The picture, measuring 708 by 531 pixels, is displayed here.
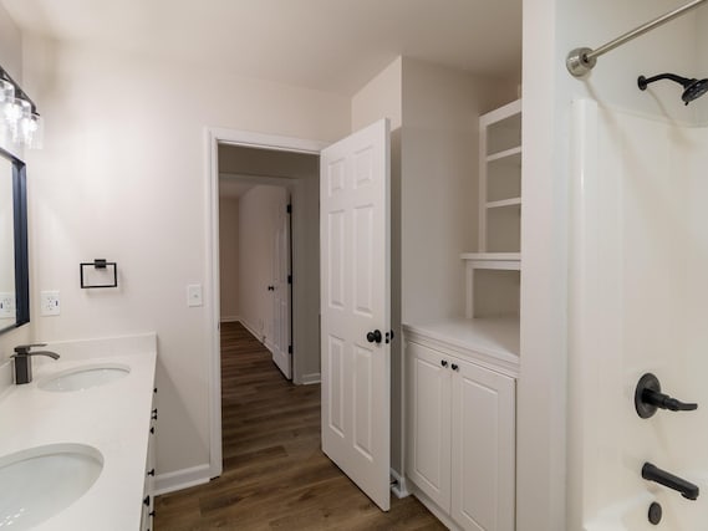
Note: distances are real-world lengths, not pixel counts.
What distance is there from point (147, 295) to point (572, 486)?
2.11m

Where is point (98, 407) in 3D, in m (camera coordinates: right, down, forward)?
(-0.88, 0.49, 1.22)

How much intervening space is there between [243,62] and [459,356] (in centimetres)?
196

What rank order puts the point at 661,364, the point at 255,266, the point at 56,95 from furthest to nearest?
the point at 255,266 → the point at 56,95 → the point at 661,364

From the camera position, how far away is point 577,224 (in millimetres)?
1250

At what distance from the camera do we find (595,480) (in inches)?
49.2

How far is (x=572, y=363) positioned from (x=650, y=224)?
0.61 metres

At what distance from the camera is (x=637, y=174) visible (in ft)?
4.47

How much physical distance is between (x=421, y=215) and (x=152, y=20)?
1639 millimetres

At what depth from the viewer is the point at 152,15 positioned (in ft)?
5.33

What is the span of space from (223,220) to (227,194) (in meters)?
0.61

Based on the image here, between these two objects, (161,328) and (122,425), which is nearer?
(122,425)

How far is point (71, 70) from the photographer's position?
1810 mm

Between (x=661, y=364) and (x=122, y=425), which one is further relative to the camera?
(x=661, y=364)

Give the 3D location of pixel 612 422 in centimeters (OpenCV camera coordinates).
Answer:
(89, 54, 130)

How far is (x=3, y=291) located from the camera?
1489 millimetres

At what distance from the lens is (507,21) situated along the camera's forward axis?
1.76 metres

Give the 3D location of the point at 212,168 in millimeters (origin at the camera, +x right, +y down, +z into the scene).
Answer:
(-842, -573, 2123)

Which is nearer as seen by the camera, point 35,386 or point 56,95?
point 35,386

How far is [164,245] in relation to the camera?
2.04 metres

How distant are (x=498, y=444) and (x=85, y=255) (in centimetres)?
216

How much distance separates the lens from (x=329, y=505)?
1.98m

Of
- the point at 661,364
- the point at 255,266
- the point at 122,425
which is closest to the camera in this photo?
the point at 122,425
